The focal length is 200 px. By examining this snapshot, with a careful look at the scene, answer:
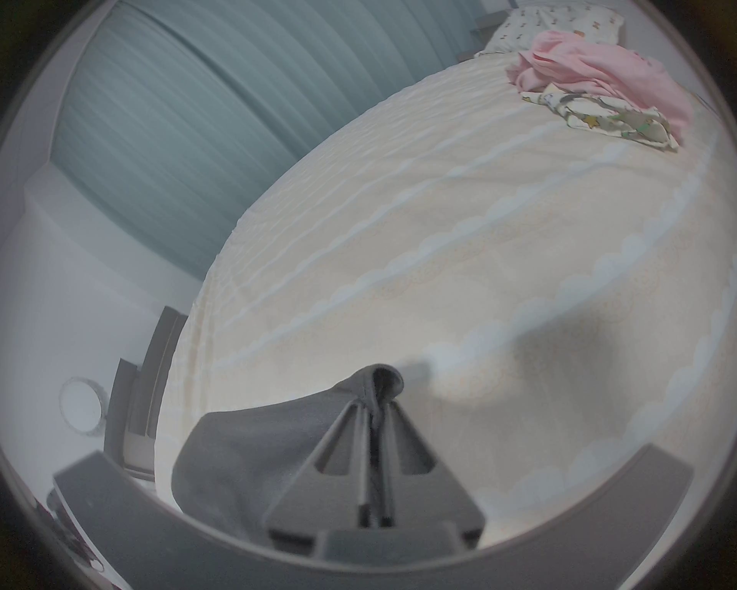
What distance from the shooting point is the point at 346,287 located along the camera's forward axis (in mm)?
172

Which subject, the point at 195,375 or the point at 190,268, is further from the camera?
the point at 190,268

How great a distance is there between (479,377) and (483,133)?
26.3cm

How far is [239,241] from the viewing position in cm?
62.8

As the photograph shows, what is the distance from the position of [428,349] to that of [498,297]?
49 mm

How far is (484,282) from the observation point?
0.349ft

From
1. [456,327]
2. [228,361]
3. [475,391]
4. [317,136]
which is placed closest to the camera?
[475,391]

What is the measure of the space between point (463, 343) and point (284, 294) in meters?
0.20

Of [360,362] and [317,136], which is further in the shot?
[317,136]

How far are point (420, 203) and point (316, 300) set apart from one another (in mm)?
134

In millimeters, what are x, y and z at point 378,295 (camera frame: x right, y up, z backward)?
(8, 0, -147)

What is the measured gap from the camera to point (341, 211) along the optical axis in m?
0.25

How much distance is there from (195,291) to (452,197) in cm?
247.3

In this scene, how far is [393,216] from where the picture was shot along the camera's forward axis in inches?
7.22

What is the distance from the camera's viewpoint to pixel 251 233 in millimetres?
559

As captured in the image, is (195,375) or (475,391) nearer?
(475,391)

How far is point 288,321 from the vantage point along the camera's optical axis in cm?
19.8

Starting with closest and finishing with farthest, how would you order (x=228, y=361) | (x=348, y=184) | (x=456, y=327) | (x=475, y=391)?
(x=475, y=391), (x=456, y=327), (x=228, y=361), (x=348, y=184)

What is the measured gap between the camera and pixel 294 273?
0.789ft

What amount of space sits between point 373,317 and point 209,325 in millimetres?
439

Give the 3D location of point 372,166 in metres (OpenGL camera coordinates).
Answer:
(0.006, 0.204, -0.280)

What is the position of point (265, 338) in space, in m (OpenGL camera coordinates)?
(-0.117, -0.049, -0.210)

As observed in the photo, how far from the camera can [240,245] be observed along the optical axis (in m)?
0.58
